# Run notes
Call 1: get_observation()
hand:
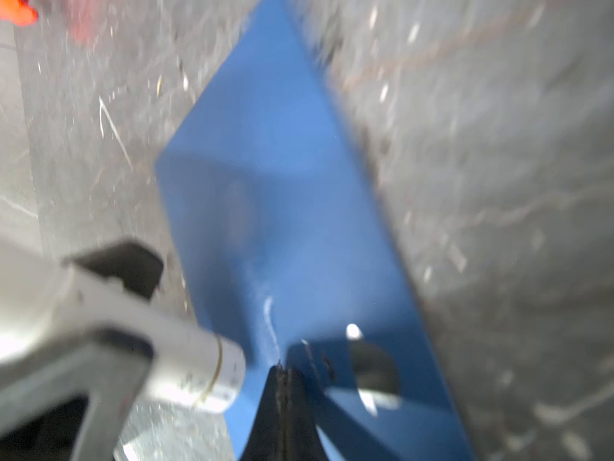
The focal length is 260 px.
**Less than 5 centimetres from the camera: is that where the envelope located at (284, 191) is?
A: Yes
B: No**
B

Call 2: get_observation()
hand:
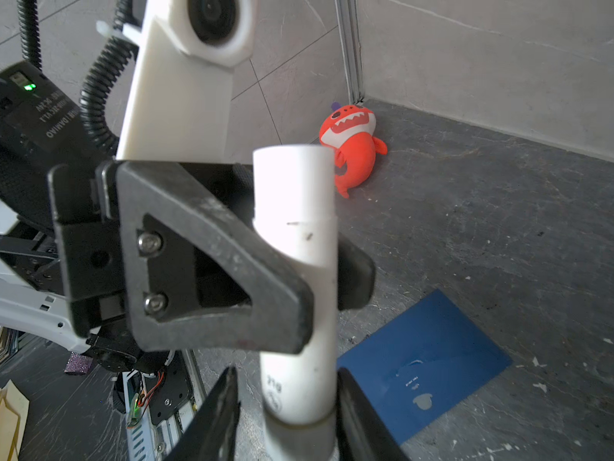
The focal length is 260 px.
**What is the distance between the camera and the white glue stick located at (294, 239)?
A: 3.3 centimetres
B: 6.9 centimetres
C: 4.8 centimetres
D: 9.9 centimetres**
B

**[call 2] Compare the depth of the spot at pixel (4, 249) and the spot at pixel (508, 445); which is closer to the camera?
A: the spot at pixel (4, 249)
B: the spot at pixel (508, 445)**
A

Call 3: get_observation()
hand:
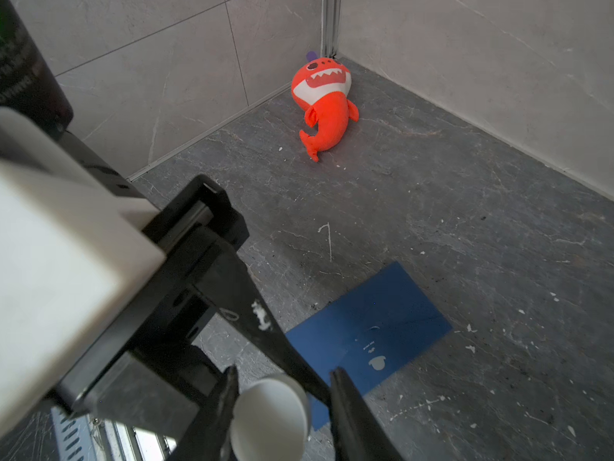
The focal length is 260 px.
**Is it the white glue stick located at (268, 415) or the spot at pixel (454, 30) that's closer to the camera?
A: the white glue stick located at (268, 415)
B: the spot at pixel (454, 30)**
A

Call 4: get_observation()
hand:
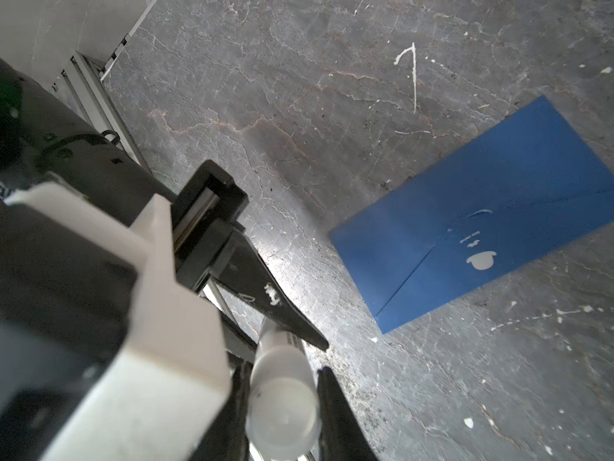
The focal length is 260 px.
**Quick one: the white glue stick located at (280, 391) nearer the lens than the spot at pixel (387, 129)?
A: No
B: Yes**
B

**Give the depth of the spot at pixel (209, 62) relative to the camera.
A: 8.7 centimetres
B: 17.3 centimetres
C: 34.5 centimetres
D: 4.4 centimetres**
C

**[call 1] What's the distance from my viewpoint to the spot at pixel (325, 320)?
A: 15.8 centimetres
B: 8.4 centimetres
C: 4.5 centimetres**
B

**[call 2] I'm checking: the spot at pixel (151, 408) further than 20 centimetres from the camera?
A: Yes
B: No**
A

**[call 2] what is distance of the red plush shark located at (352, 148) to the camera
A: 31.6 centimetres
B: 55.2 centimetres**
B

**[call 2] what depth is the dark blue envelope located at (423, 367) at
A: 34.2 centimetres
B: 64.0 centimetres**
A

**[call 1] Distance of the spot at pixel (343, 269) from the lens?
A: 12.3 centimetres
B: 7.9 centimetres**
B

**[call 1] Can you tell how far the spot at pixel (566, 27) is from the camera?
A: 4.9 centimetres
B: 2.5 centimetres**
A

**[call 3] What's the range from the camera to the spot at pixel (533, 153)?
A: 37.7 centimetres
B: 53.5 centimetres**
B

